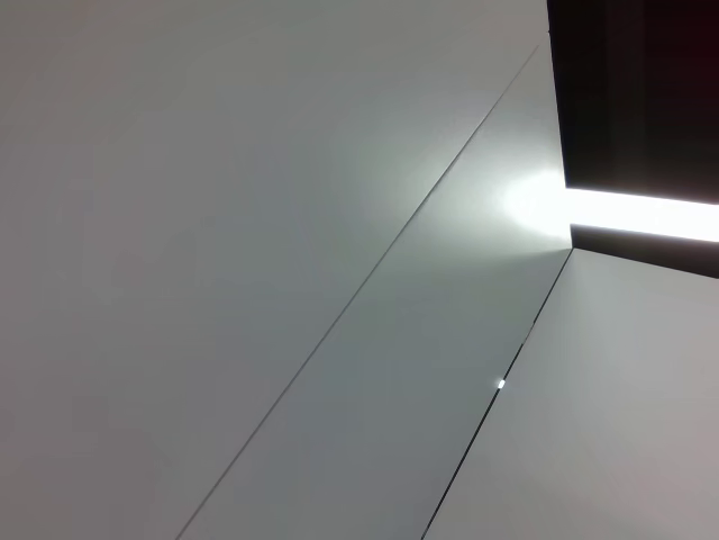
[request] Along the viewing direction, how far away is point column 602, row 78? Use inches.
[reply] 75.0
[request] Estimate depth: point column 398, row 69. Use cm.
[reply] 54.9
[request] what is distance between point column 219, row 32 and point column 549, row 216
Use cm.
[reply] 59.5
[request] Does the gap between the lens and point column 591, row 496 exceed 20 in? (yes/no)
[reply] yes
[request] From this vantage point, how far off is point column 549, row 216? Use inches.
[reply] 35.0
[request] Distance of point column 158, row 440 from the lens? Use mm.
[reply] 428
